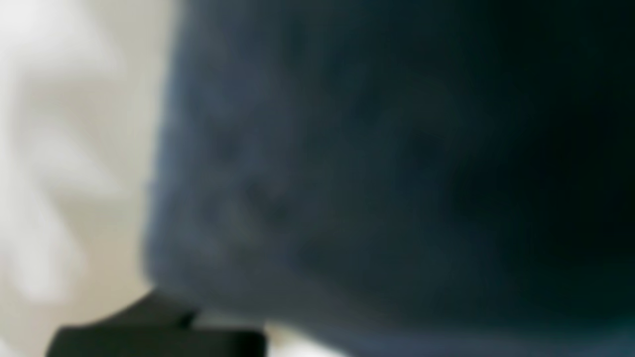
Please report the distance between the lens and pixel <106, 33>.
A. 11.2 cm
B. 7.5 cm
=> A
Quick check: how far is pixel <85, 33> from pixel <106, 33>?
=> 0.8 cm.
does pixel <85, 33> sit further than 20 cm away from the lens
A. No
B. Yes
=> A
